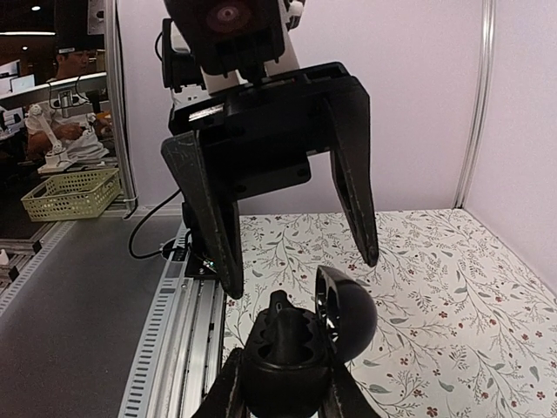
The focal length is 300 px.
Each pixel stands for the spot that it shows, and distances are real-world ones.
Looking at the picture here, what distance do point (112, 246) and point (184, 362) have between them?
383 millimetres

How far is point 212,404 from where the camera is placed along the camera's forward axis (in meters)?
0.061

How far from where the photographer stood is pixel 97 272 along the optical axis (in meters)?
0.537

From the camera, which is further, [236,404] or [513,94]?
[513,94]

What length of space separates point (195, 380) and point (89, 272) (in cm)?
35.9

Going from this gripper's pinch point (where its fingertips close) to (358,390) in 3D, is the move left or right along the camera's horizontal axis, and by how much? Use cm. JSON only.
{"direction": "right", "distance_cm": 1.9}

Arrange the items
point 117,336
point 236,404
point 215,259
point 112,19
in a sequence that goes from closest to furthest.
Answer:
point 236,404 < point 215,259 < point 117,336 < point 112,19

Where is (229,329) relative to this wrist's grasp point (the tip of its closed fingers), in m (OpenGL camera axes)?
(-0.080, -0.140, -0.342)

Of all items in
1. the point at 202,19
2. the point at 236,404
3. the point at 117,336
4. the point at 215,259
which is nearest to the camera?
the point at 236,404

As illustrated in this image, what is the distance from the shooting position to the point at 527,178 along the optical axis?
22.45 inches

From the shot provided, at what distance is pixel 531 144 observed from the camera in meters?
0.548

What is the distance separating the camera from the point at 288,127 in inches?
5.88

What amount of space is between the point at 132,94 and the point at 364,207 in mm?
733

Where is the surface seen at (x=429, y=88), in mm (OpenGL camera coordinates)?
(416, 329, -707)

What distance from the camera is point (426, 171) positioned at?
0.823 metres

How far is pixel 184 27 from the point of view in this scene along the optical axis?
8.9 centimetres

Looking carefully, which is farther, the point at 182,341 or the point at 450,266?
the point at 450,266

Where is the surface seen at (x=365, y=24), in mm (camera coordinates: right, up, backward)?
(215, 453, -622)

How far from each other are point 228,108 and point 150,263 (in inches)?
20.80

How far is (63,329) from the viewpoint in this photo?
390 millimetres

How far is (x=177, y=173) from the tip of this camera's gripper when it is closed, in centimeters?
9.1

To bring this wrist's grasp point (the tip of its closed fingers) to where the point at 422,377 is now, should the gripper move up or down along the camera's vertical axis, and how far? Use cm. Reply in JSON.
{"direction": "down", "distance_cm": 19.2}

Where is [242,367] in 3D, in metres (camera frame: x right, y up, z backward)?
(-0.010, -0.042, -0.070)

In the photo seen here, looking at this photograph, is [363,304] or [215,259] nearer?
[363,304]

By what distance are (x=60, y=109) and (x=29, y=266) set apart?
18.68 inches

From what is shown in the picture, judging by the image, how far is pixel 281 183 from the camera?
0.183 m

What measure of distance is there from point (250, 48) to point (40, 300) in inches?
24.40
